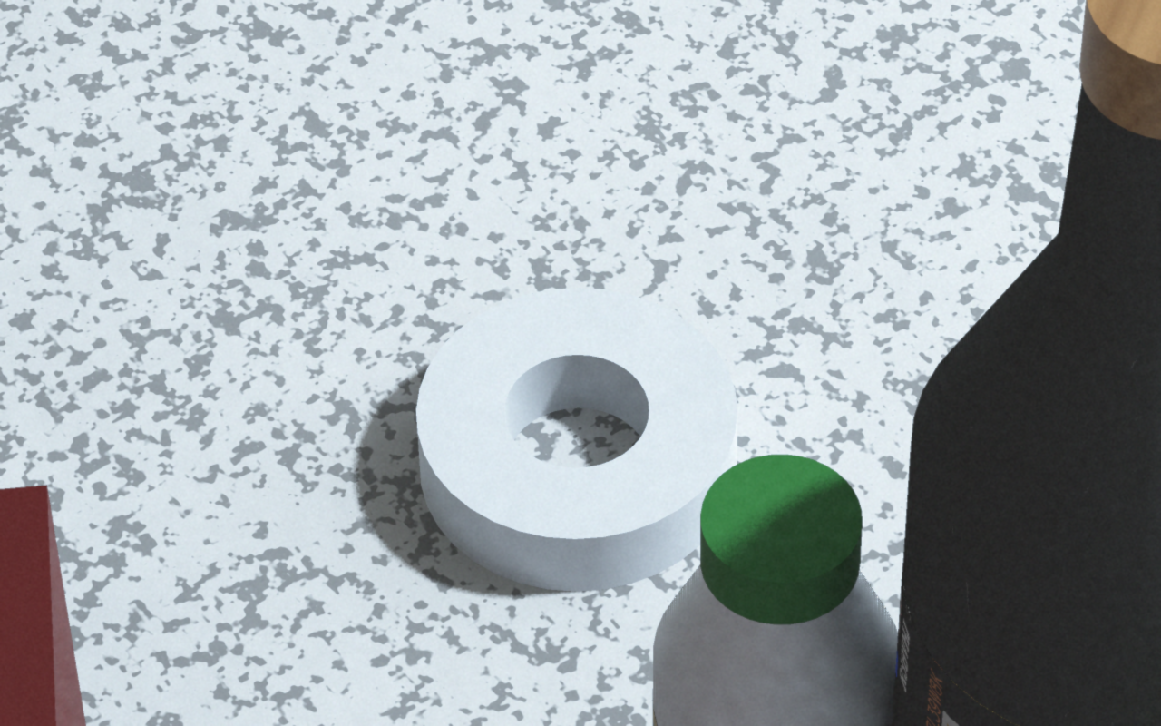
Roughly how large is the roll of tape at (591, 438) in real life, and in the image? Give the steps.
Real size ≈ 7.0 cm
Edges: (419, 449), (737, 429)
Size in pixels = √((737 − 419)² + (449 − 429)²) = 319 px
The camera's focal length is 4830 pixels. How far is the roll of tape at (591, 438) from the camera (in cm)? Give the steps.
Distance from the camera = focal length × real size ÷ size in pixels = 4830 × 7.0 ÷ 319 = 106.0 cm
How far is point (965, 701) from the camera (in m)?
0.858
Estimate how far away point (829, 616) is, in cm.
89.8
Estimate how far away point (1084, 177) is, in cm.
77.8
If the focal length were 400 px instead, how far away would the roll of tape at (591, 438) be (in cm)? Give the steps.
Distance from the camera = focal length × real size ÷ size in pixels = 400 × 7.0 ÷ 319 = 8.8 cm
